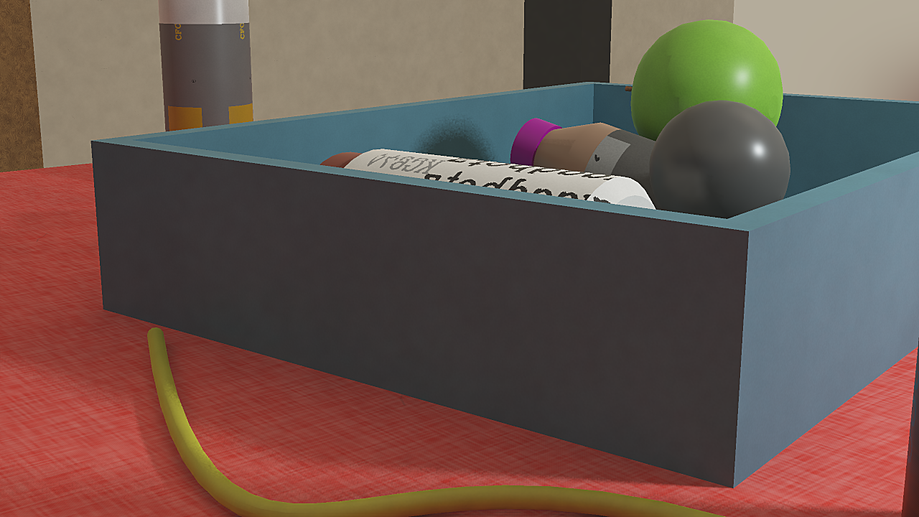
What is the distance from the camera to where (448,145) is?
66.4cm

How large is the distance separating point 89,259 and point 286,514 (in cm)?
34.1

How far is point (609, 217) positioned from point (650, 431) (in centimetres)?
6.5

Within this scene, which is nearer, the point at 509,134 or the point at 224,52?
the point at 509,134

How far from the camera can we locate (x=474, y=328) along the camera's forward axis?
1.233ft

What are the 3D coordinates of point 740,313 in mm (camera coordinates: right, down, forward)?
(77, 15, 315)

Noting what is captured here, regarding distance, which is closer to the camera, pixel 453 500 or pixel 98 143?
pixel 453 500

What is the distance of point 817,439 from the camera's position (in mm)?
362

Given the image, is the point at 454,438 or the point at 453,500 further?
the point at 454,438

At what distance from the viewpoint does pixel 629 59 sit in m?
5.490

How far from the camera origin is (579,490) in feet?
1.018

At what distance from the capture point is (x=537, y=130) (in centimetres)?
56.2

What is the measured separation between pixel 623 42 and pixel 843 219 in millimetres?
5218

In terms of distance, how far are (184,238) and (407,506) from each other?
0.652 feet

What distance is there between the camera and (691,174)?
0.450 meters

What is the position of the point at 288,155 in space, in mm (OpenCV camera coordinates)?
(-85, -51, 565)

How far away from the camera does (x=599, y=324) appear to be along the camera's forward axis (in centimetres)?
34.5
